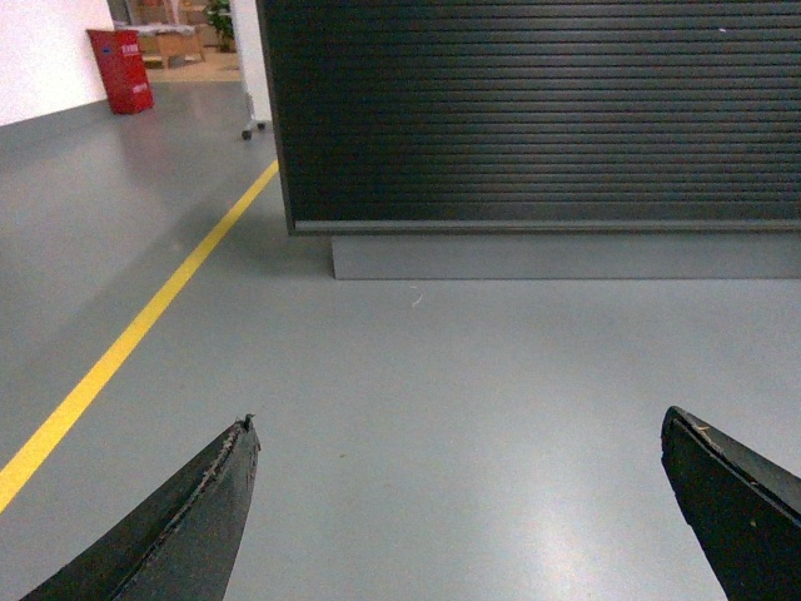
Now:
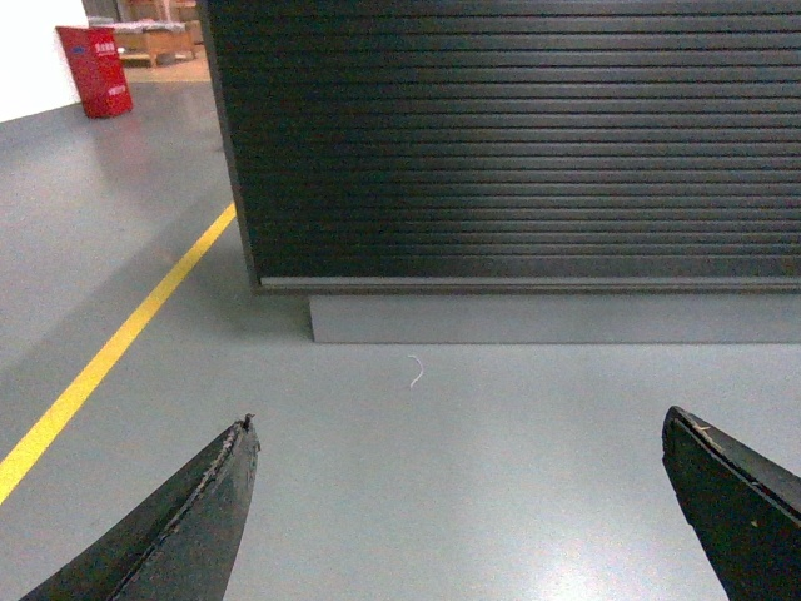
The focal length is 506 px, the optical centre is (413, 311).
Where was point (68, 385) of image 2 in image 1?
[136, 314]
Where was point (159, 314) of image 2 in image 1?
[204, 265]
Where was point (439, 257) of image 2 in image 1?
[440, 203]
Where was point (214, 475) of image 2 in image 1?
on the gripper
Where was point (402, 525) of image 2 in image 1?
[413, 395]
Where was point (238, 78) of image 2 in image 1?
[285, 58]
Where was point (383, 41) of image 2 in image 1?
[397, 30]
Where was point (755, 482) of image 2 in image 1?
on the gripper
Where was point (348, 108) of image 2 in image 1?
[370, 82]
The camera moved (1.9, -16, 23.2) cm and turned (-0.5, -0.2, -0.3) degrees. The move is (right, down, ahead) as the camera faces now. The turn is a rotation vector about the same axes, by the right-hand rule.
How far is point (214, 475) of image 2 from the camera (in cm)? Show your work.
Match in image 1: it moves with the camera, so can't triangulate
Depth ≈ 8.2 cm
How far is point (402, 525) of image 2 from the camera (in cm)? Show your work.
Match in image 1: (413, 395)
Lens distortion: small
Corrected for the turn = (413, 395) rotated by (0.5, 0.2, 0.3) degrees = (414, 390)
Shift in y = 390 − 525 = -135 px
Pixels from centre = 390 − 311 = 79 px
Depth = (focal length × move down − pixels from centre × move ahead) / shift = (506 × (-16) − 79 × 23.2) / (-135) = (-8096 − 1832.8) / (-135) = -9928.8 / (-135) = 73.5 cm
